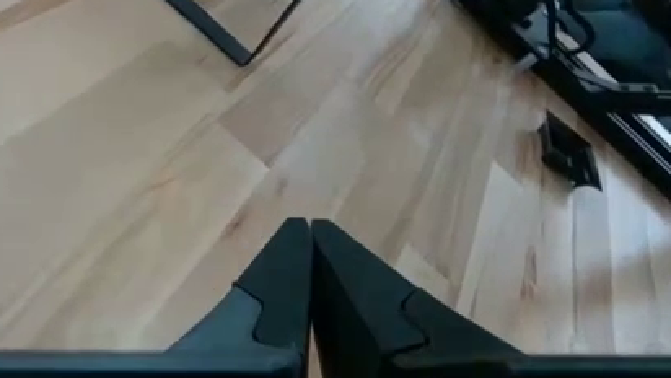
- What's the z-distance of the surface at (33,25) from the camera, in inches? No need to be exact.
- 9in.
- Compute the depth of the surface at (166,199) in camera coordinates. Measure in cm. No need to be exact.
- 23cm.
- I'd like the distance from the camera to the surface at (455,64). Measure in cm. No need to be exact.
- 48cm.
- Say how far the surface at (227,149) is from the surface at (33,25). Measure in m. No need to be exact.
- 0.11m.
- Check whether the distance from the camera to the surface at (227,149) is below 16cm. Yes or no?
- No.
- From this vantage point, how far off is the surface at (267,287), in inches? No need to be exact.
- 3in.
